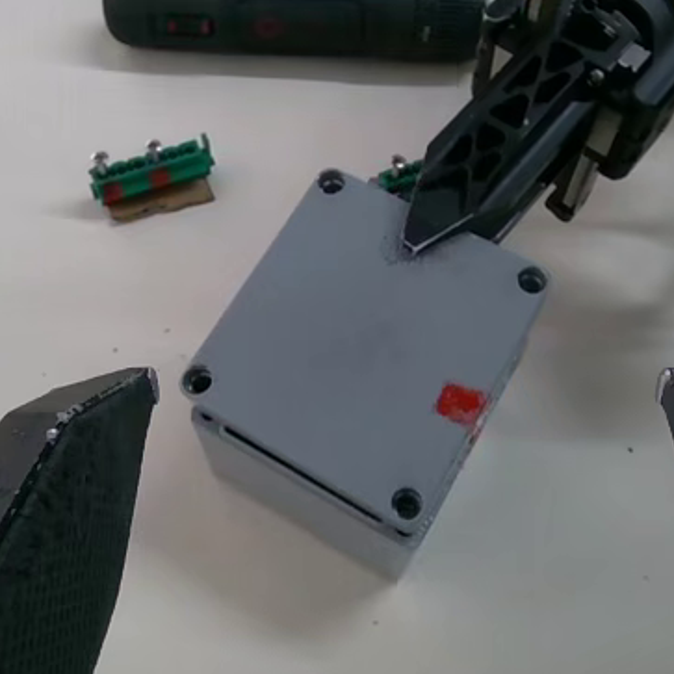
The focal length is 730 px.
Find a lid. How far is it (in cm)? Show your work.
Location: (357, 327)
Endpoints: (245, 281), (487, 412)
Size in the image = sqrt((487 - 245)^2 + (412 - 281)^2) = 275 px
Real size ≈ 7.1 cm
Depth = focal length * real size / size in the image = 730 * 7.1 / 275 = 18.8 cm
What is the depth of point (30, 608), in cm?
6.4
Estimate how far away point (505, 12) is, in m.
0.204
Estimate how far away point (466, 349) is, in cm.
18.4
